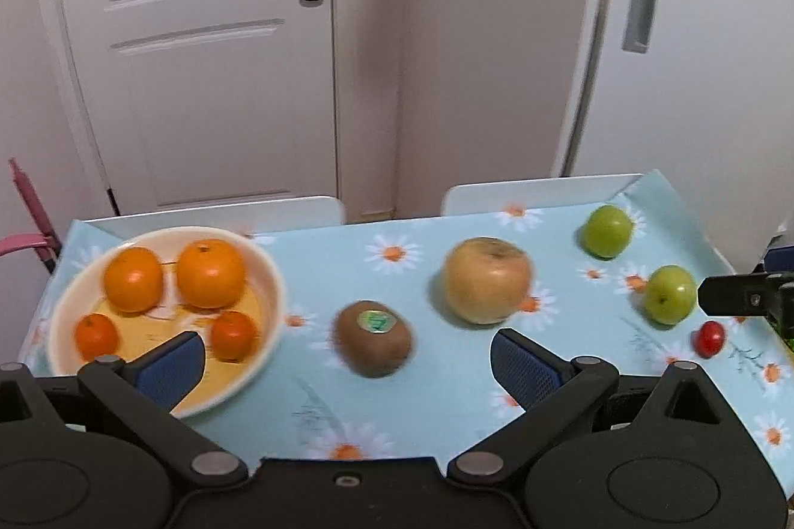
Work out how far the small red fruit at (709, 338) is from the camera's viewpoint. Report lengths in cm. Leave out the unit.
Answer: 30
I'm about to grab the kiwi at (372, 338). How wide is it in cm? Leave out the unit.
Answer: 6
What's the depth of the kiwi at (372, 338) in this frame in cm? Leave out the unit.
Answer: 31
